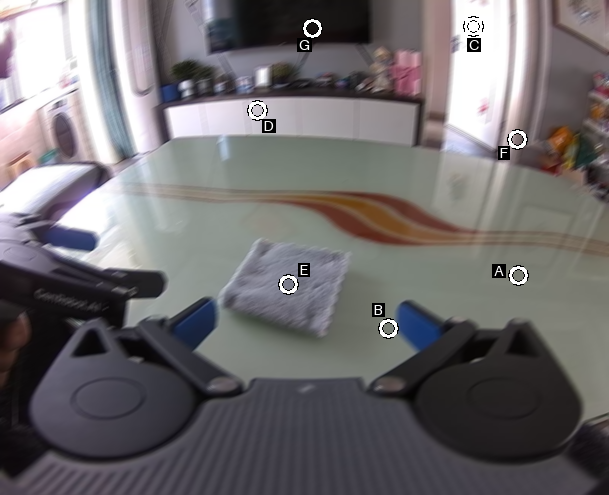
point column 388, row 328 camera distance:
0.3 m
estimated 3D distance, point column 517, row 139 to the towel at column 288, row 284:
2.2 m
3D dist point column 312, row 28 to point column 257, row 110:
0.7 m
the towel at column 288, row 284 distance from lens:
0.3 m
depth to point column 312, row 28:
1.5 m
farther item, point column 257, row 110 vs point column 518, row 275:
point column 257, row 110
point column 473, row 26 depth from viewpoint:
1.6 m
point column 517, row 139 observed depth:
1.6 m
